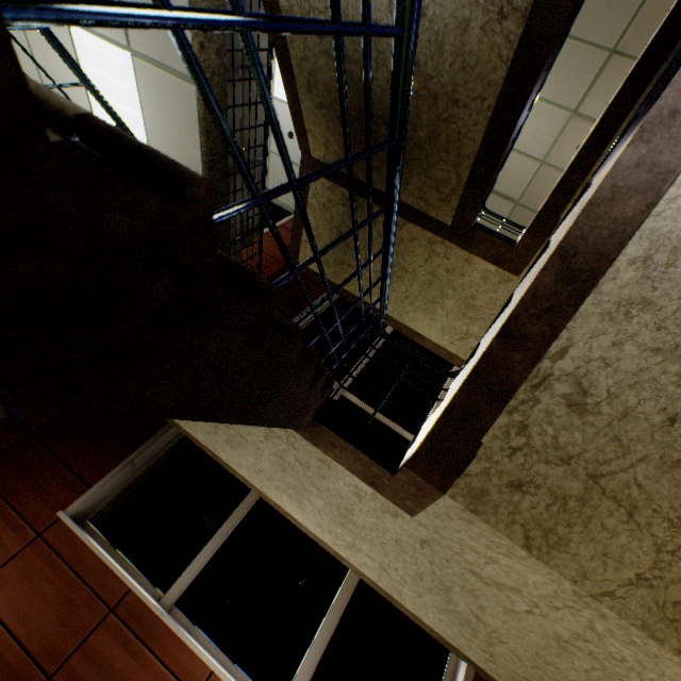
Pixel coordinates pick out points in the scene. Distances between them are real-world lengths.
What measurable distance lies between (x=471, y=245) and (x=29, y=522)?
18.7 feet

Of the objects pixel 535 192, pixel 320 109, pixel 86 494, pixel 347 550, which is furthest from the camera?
pixel 535 192

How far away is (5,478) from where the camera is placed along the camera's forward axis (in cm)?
341

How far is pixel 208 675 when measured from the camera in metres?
2.83

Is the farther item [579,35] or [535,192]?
[535,192]

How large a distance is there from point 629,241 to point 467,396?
952 mm

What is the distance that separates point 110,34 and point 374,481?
195 inches

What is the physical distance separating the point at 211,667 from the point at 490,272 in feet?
16.6

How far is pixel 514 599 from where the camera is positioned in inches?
81.0

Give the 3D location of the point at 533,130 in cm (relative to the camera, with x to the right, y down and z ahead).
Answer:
(430, -468, 759)

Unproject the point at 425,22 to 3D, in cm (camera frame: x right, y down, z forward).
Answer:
(65, -244, 262)

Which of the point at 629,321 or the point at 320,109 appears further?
the point at 320,109

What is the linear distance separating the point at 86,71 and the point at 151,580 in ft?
18.4

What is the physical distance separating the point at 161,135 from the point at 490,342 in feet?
14.1

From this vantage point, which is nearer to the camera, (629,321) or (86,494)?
(629,321)

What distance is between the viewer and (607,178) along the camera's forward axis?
4.71 ft

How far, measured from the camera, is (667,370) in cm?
145

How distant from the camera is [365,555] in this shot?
3.05 meters

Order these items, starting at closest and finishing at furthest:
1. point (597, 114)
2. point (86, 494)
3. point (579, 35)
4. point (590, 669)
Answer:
point (590, 669), point (86, 494), point (579, 35), point (597, 114)

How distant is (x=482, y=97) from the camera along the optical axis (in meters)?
2.84

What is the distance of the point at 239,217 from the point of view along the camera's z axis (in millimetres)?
5078

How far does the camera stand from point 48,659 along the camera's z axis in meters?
2.70

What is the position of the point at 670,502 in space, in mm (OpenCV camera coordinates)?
(1454, 714, 1498)
